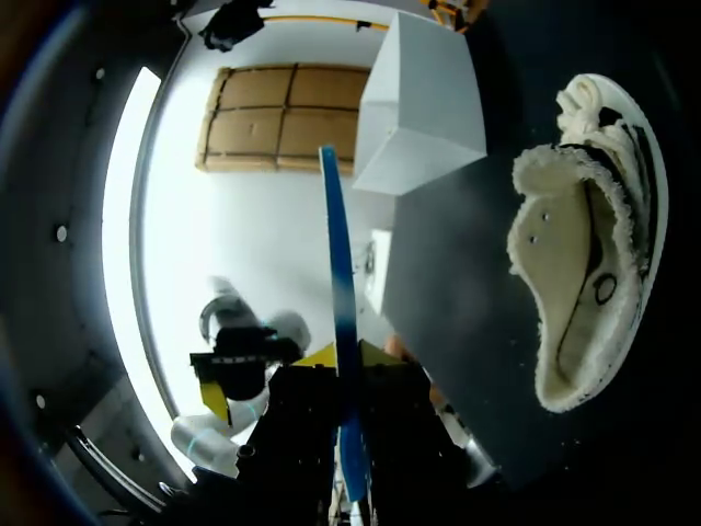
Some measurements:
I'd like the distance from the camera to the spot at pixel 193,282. approximately 1.443 m
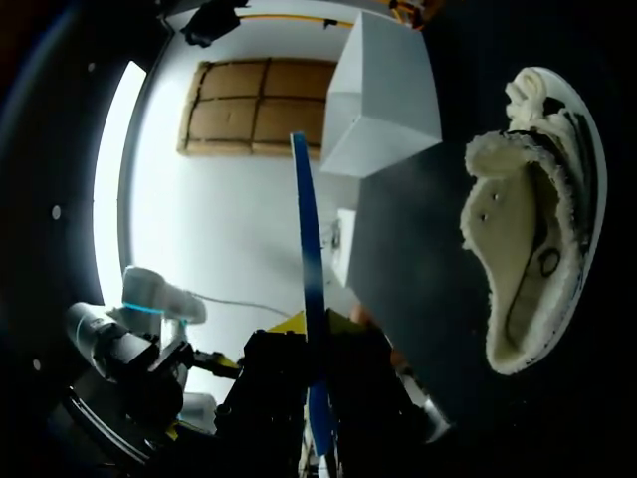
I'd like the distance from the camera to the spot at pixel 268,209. approximately 1.452 m
